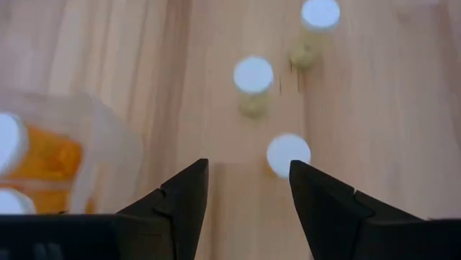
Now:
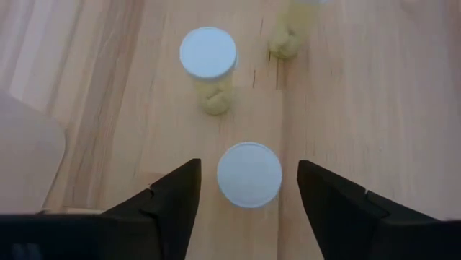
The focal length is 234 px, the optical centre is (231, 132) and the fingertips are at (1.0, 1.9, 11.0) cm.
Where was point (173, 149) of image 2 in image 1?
[222, 147]
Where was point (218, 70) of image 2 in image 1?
[261, 87]
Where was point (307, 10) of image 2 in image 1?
[320, 35]
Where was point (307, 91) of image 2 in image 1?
[323, 92]
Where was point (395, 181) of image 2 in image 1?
[397, 170]
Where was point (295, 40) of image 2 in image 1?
[311, 55]
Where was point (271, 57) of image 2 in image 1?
[293, 67]
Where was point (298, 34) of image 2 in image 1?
[313, 49]
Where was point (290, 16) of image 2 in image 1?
[307, 37]
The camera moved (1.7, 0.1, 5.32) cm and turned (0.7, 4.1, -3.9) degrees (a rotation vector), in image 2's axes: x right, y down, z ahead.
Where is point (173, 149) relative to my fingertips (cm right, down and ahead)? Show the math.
Match in image 1: (222, 147)
Lens distortion: small
Corrected for the turn = (222, 147) rotated by (-0.7, -4.1, 3.9) degrees = (204, 149)
Shift in x = 204 - 173 = 31 px
Pixels from centre = 204 - 231 = -27 px
Depth = (focal length · move right - pixels from centre · move ahead) / shift = (234 · 1.7 - (-27) · 5.32) / 31 = (397.8 - (-143.64)) / 31 = 541.44 / 31 = 17.5 cm
Right of the camera = (x - centre x) · depth / focal length = (173 - 231) · 17.5 / 234 = -4.3 cm
Down from the camera = (y - centre y) · depth / focal length = (149 - 132) · 17.5 / 234 = 1.3 cm
From the fingertips = (right, down, depth) - fingertips = (-4.3, 1.3, 17.5) - (1.0, 1.9, 11.0) = (-5.3, -0.6, 6.5) cm
Between the fingers? no
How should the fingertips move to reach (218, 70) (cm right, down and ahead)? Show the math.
Match in image 1: (261, 87)
Lens distortion: small
Corrected for the turn = (261, 87) rotated by (-0.7, -4.1, 3.9) degrees = (247, 92)
Shift in x = 247 - 218 = 29 px
Pixels from centre = 247 - 231 = 16 px
Depth = (focal length · move right - pixels from centre · move ahead) / shift = (234 · 1.7 - 16 · 5.32) / 29 = (397.8 - 85.12) / 29 = 312.68 / 29 = 10.8 cm
Right of the camera = (x - centre x) · depth / focal length = (218 - 231) · 10.8 / 234 = -0.6 cm
Down from the camera = (y - centre y) · depth / focal length = (70 - 132) · 10.8 / 234 = -2.9 cm
From the fingertips = (right, down, depth) - fingertips = (-0.6, -2.9, 10.8) - (1.0, 1.9, 11.0) = (-1.6, -4.8, -0.2) cm
Between the fingers? no
